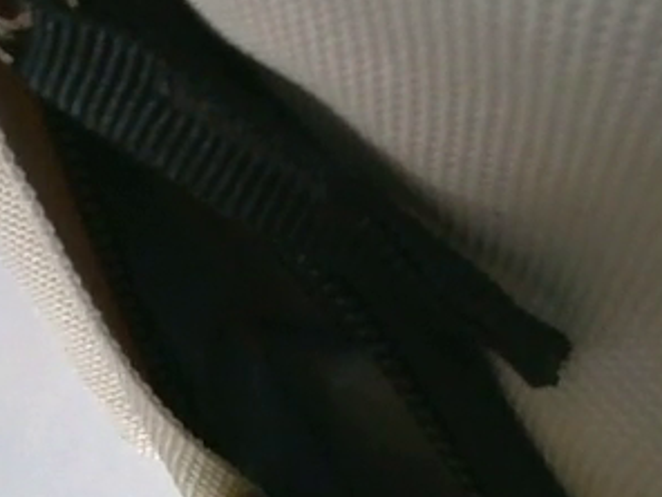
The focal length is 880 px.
1. Checking: how far is pixel <475, 184> from pixel <446, 424> in m?
0.025 metres.
2. Can you tell how far pixel <475, 184> is from the camera in m?
0.065 metres.
3. Compute the norm of the vector from pixel <278, 444> to pixel <336, 117>. (in m)
0.043 metres.
4. Ranking pixel <307, 323> and pixel <159, 57> by distance from the camera, which comes out farther?
Pixel <307, 323>.
5. For this image, determine the depth of pixel <381, 280>. (in m)
0.071 metres.
6. How far off is pixel <278, 444> from whoever took this picture in m?
0.097 metres.
7. Camera distance of pixel <336, 117> in m?
0.068 metres.
8. Estimate the real-world distance between pixel <159, 57> and pixel <381, 280>. (in m)
0.025 metres.
